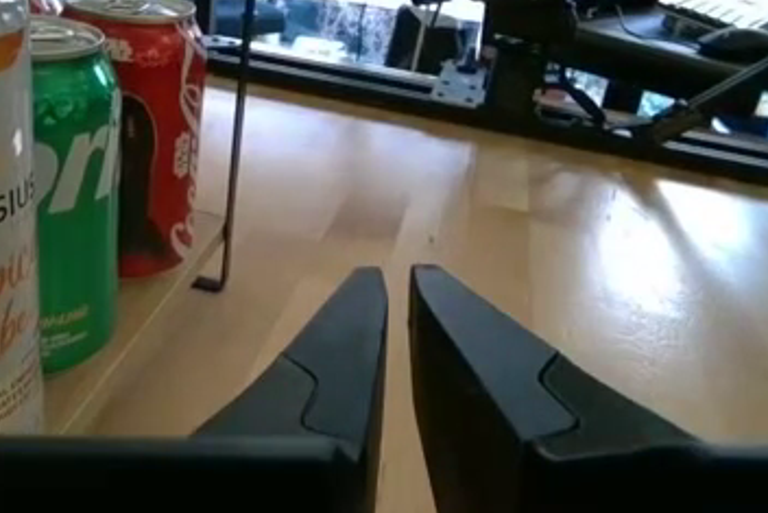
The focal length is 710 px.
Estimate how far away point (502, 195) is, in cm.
58.7
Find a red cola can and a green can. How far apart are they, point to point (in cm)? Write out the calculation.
Red cola can: pixel (147, 20), depth ≈ 27.7 cm
Green can: pixel (73, 75), depth ≈ 21.9 cm
Gap in the image plane ≈ 3.0 cm
Depth gap = 27.7 − 21.9 = 5.8 cm
Distance = √(gap in the image plane² + depth gap²) = √(3.0² + 5.8²) = 6.5 cm
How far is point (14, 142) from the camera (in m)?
0.171
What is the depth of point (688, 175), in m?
0.692
